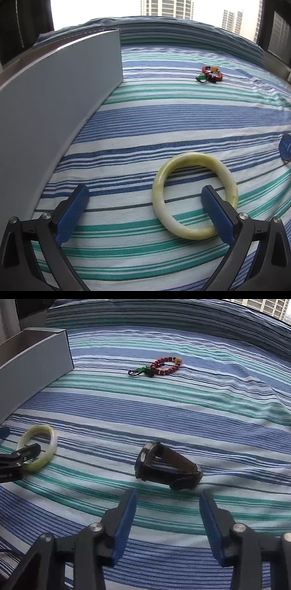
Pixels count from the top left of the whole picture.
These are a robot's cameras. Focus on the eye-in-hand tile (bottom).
Is the blue-faced watch seen at column 167, row 467 more than 2 centimetres wide, edge to edge? Answer yes or no. Yes
Length of the blue-faced watch seen at column 167, row 467? Answer in cm. Round it. Just the number. 7
